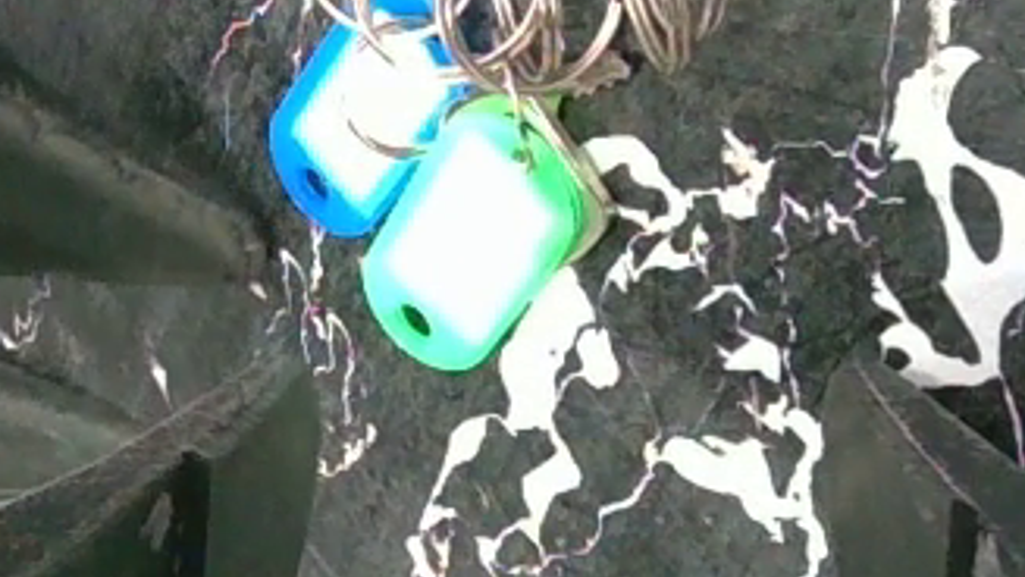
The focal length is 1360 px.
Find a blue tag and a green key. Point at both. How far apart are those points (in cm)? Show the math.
Blue tag: at (371, 95), depth ≈ 18.4 cm
Green key: at (499, 214), depth ≈ 17.2 cm
Difference across the image ≈ 2.5 cm
Depth difference = 18.4 − 17.2 = 1.2 cm
Straight-line distance = √(difference across the image² + depth difference²) = √(2.5² + 1.2²) = 2.8 cm
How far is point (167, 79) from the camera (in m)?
0.225
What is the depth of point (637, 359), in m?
0.173
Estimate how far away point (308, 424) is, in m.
0.148
